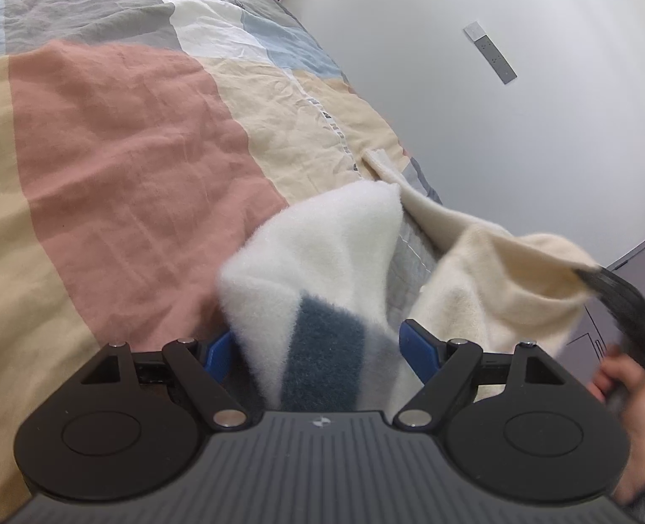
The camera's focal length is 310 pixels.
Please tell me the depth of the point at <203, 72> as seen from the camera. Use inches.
8.8 inches from the camera.
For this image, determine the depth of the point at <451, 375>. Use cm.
Looks like 7.8 centimeters.
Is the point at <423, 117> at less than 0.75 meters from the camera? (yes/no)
No.
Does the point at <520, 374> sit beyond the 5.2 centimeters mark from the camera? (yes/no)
Yes.
